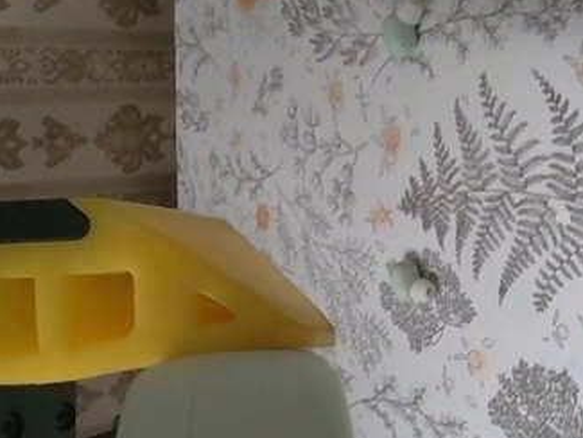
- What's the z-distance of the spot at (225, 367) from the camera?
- 8.3 centimetres
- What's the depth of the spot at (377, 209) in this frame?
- 38.9 centimetres
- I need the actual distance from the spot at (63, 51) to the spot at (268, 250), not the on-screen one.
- 30.2 centimetres
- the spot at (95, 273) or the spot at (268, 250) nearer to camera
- the spot at (95, 273)
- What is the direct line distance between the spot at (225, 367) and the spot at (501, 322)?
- 25.4 centimetres
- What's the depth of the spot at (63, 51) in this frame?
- 66.5 centimetres
